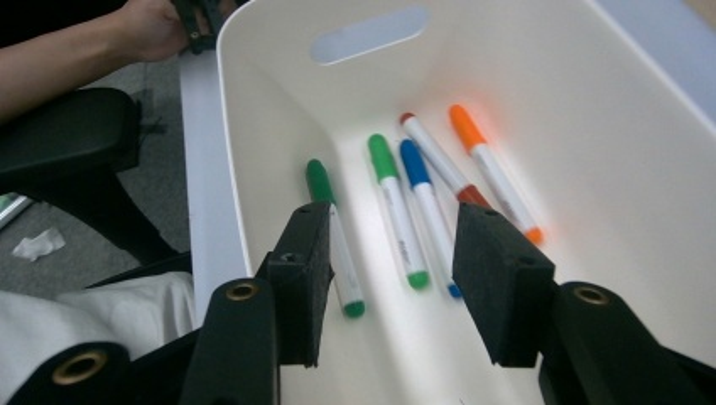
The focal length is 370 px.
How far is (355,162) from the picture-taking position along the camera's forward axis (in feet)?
1.044

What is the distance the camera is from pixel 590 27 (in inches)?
6.94

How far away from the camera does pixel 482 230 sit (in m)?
0.087

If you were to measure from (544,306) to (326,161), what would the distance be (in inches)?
9.90

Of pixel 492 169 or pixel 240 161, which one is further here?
pixel 492 169

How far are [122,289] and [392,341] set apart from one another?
319mm

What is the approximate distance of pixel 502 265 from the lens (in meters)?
0.076

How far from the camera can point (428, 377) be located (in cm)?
24.2

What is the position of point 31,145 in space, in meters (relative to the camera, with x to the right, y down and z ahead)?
(-0.303, -0.053, 0.338)

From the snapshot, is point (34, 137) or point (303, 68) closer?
point (303, 68)

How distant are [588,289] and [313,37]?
223mm

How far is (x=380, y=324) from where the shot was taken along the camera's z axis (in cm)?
25.9

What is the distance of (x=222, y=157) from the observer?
13.67 inches

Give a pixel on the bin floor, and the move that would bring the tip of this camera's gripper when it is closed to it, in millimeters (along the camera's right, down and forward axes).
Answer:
(591, 169), offset (127, -26, 100)

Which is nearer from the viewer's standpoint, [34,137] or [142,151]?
[34,137]

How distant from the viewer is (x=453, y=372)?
0.242m

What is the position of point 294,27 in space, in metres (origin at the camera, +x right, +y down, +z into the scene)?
(-0.040, -0.110, 0.230)

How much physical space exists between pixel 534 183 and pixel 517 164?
21 mm
